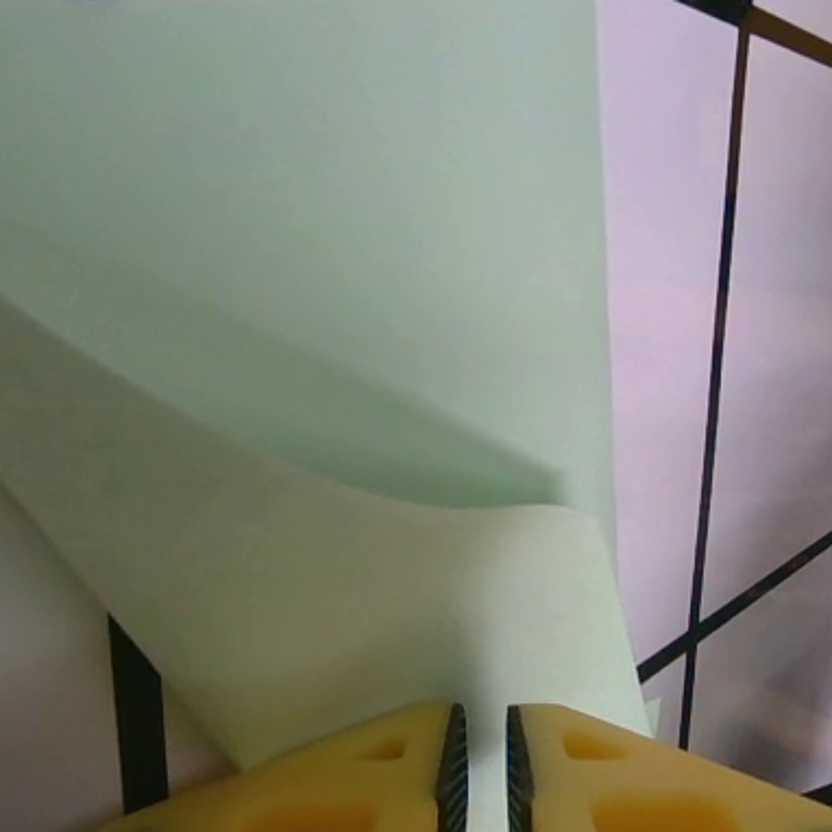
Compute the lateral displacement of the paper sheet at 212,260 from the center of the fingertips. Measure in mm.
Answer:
22 millimeters left
